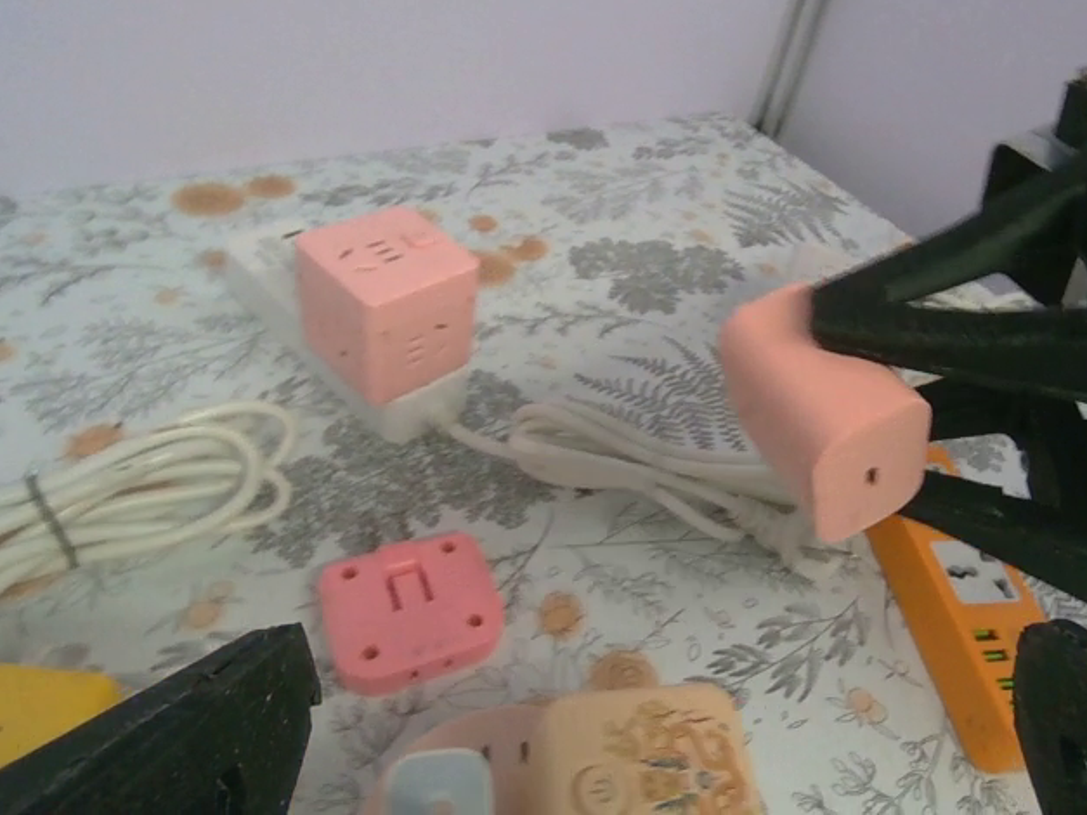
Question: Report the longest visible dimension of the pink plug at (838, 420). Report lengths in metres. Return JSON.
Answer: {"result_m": 0.055}

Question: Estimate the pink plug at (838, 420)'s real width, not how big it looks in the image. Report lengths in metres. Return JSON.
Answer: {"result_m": 0.032}

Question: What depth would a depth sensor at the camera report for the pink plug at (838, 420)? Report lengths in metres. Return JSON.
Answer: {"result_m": 0.147}

